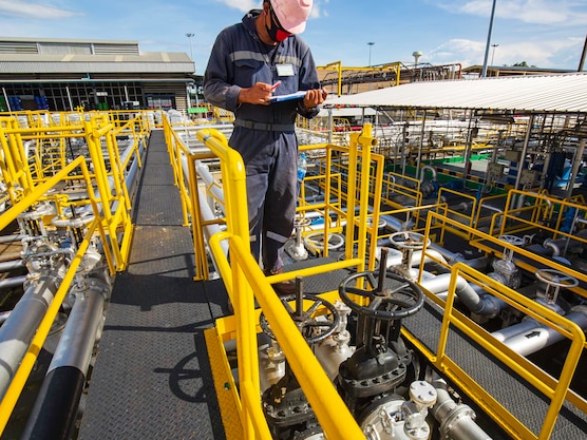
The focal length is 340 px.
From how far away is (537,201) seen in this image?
27.1 ft

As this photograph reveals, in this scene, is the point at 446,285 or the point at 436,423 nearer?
the point at 436,423

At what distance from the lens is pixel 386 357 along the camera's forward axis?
2027 millimetres

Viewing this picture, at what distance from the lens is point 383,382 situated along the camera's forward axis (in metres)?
1.98

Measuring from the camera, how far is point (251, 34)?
2365mm

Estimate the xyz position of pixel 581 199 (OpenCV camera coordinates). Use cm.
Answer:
(725, -51, 866)

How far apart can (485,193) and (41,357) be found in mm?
12064

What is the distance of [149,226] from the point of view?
4699 millimetres

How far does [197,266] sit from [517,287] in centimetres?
569

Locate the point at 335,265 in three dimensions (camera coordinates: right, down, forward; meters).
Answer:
(0.28, 0.30, 2.30)

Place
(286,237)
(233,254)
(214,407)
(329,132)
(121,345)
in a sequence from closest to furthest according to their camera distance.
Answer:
(233,254), (214,407), (121,345), (286,237), (329,132)

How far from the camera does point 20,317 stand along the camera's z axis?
3.27 meters

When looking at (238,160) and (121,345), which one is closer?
(238,160)

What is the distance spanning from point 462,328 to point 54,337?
4638 mm

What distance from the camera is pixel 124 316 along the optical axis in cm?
279

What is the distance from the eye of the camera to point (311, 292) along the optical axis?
314cm

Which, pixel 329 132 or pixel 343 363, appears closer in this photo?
pixel 343 363

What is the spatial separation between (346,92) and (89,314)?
100 ft

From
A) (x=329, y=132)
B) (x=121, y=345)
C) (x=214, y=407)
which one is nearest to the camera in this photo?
(x=214, y=407)

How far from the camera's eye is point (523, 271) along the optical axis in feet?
20.9

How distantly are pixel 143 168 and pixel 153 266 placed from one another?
5933 mm

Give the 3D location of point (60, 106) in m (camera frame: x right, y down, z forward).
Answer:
(-20.30, -9.94, 29.95)

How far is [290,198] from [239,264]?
1.62m
